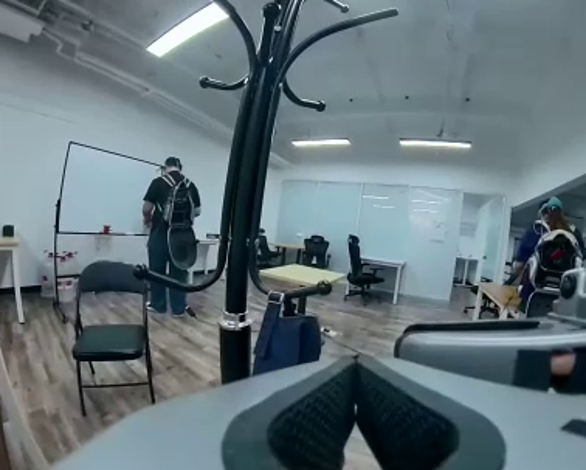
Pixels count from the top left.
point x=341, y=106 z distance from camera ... 4.018 m
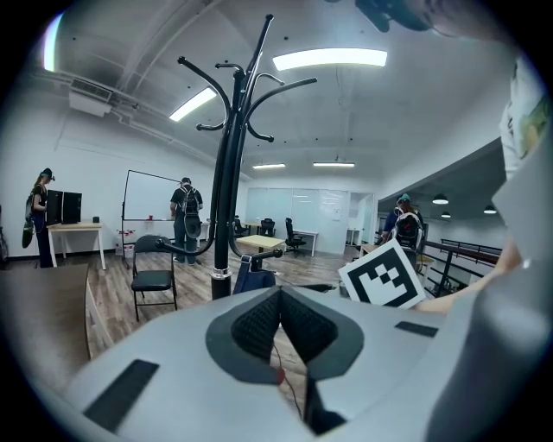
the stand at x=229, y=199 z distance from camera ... 0.266 m
